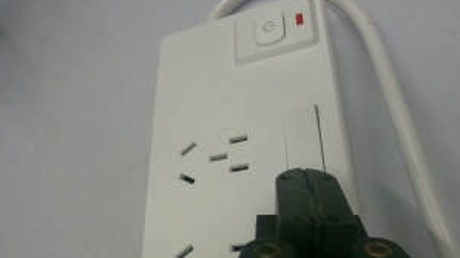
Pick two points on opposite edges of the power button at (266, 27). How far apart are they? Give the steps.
Physical span ~ 1.3 cm
Endpoints: (254, 29), (284, 25)
Apparent span = sqrt((284 - 254)**2 + (29 - 25)**2) = 30 px
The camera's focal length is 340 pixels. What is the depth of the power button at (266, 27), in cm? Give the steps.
Distance = focal length * physical span / apparent span = 340 * 1.3 / 30 = 14.7 cm
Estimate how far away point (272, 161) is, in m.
0.128
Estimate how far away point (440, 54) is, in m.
0.149
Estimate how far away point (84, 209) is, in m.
0.182
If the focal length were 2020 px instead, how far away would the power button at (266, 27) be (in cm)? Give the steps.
Distance = focal length * physical span / apparent span = 2020 * 1.3 / 30 = 87.5 cm
